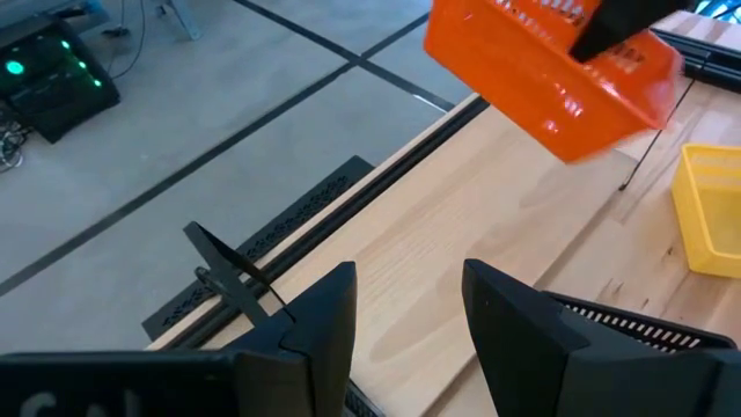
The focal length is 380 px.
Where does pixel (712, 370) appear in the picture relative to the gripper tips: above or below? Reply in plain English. In the picture, pixel (712, 370) is below the gripper tips.
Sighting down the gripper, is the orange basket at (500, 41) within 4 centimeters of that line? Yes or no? No
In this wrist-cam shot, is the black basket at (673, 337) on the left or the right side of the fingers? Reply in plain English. In this image, the black basket at (673, 337) sits on the gripper's right.
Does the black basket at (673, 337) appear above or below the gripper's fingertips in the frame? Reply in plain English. In the frame, the black basket at (673, 337) is below the gripper's fingertips.
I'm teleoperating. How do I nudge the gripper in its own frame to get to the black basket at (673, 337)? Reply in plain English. In the tool frame, the offset from the fingertips to the black basket at (673, 337) is 26.0 centimeters right, 16.6 centimeters down and 18.1 centimeters forward.
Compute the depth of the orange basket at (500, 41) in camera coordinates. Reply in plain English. In this image, the depth of the orange basket at (500, 41) is roughly 22.8 centimeters.
